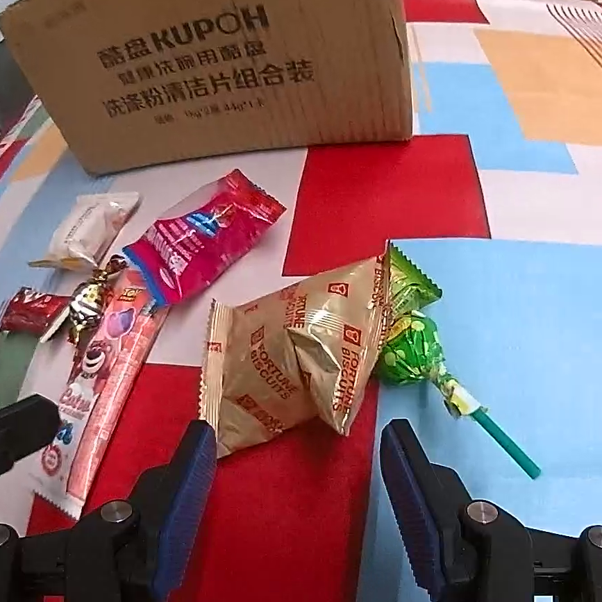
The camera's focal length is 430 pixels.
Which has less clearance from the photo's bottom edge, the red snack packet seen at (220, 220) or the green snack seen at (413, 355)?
The green snack
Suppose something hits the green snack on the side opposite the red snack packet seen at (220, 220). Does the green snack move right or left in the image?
Left
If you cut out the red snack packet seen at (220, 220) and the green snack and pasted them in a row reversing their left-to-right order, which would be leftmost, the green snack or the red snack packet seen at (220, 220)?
The green snack
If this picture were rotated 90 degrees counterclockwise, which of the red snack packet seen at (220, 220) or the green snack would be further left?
The red snack packet
